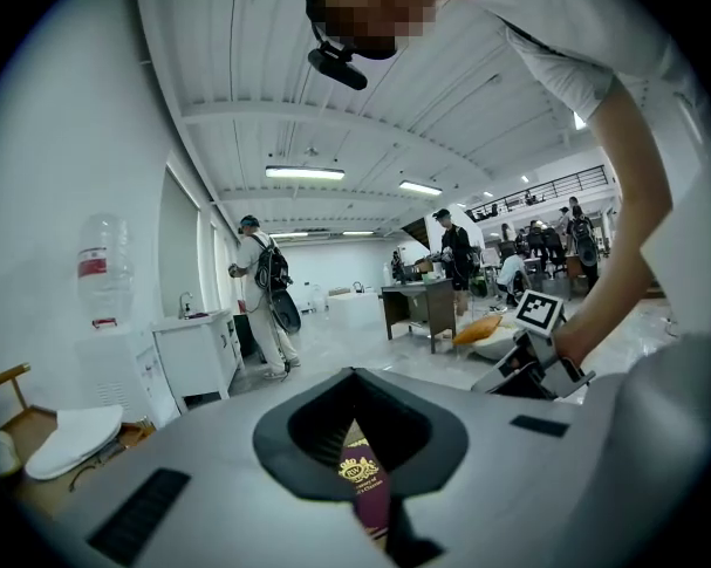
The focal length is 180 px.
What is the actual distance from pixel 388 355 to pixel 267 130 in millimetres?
3593

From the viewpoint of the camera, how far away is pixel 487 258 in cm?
436.1

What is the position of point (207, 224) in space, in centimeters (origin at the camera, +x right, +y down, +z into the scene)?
(-321.3, -129.0, 305.4)

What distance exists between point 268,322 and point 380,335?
1.924 meters

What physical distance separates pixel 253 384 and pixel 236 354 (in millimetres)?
507

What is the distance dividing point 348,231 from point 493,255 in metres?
4.393

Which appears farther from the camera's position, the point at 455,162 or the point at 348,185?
the point at 348,185

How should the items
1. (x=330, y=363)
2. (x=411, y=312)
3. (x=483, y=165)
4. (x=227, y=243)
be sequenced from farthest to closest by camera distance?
(x=227, y=243) → (x=483, y=165) → (x=411, y=312) → (x=330, y=363)

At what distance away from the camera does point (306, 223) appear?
5.225 metres

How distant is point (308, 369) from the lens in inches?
80.08

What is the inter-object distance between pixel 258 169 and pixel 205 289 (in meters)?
2.652

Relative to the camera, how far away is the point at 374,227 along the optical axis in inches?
219.61

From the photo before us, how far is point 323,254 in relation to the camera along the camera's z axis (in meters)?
5.465

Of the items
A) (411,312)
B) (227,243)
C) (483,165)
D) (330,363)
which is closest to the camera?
(330,363)

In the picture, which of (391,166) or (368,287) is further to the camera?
(368,287)

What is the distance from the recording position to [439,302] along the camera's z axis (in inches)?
79.22

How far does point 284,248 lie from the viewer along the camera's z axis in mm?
5279

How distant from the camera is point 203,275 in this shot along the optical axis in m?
2.972

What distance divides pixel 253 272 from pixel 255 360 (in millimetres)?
1605

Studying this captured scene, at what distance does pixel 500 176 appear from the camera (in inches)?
133.38

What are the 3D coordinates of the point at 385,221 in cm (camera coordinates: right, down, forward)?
(101.8, -206.6, 564.2)

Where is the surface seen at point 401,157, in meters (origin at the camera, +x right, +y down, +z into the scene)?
(0.948, -2.588, 3.094)
